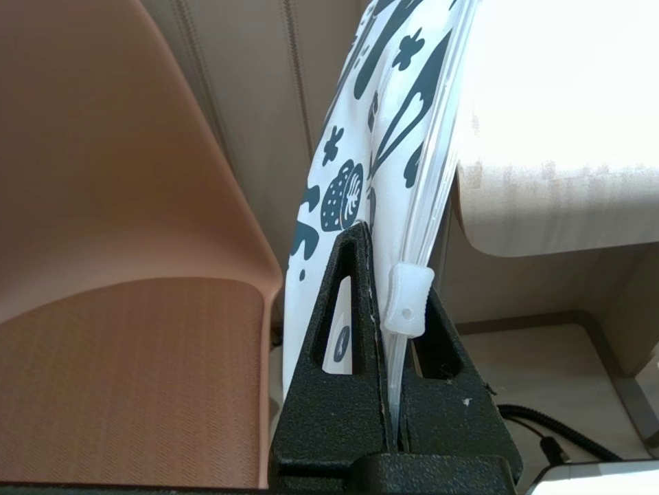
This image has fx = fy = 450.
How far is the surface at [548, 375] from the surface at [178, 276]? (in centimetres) 106.7
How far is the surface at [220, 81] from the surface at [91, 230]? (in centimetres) 28.8
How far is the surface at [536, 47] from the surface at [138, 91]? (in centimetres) 43.8
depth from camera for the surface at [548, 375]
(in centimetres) 123.6
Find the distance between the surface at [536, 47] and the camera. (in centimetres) 26.6
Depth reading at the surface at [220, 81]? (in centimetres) 63.3
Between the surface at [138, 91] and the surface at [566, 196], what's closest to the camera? surface at [566, 196]
